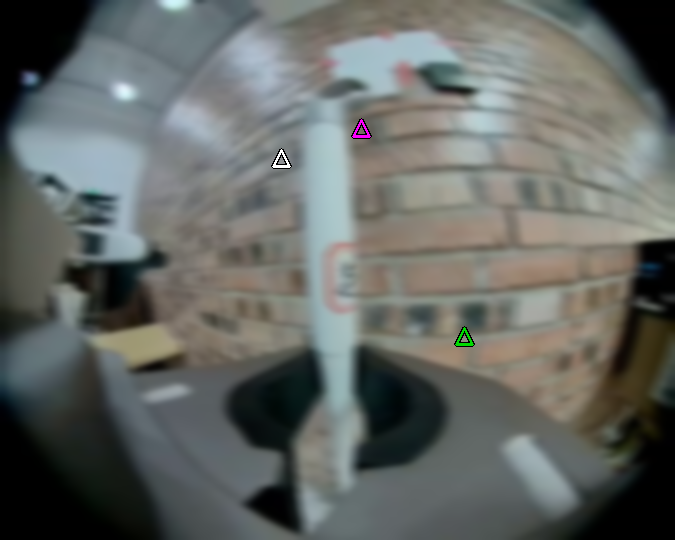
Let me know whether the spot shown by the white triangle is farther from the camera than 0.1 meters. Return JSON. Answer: {"value": true}
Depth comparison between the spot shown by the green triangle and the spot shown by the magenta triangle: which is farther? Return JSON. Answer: {"value": "spot shown by the magenta triangle"}
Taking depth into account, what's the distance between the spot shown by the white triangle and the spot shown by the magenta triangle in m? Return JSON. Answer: {"value_m": 0.171}
